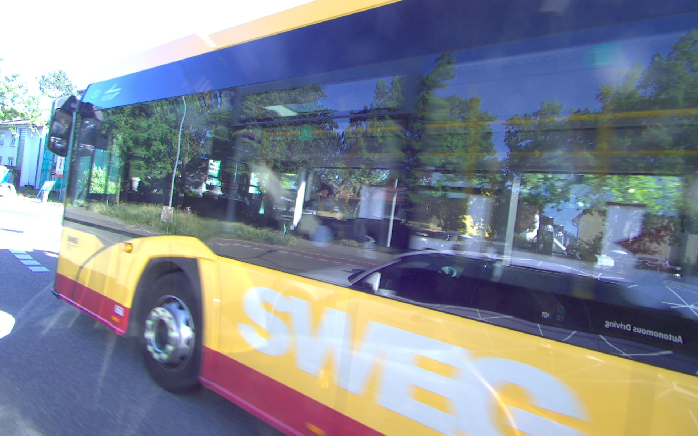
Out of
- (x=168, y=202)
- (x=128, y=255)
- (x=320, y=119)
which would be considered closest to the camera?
(x=320, y=119)

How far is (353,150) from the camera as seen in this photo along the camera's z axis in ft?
13.3

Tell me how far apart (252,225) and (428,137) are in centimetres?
166

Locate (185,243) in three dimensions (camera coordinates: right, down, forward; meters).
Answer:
(-1.27, 0.11, 2.77)

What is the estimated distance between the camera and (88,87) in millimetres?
4158

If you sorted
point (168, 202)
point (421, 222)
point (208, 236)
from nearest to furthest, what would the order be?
point (421, 222)
point (208, 236)
point (168, 202)

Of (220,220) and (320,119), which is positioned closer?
(320,119)

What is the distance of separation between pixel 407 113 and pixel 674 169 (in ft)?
9.14

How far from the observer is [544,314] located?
3.57 m

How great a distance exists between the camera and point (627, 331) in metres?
3.13

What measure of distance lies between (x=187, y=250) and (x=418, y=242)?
1.88 m

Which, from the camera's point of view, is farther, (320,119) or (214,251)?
(214,251)

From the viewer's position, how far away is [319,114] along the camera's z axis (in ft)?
6.64

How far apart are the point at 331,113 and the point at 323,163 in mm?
3157

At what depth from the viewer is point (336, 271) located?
3.89m

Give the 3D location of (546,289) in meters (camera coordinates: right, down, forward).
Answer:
(1.96, 0.59, 3.59)

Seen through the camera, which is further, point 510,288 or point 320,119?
point 510,288

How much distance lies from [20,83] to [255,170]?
71.3ft

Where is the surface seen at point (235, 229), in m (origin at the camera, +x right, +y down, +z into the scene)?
(-0.87, 0.02, 2.70)

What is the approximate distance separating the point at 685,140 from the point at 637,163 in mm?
381

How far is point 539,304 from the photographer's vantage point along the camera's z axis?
12.0 feet

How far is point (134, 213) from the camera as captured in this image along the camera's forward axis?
136 inches

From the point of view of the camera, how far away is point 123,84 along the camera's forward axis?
12.0ft
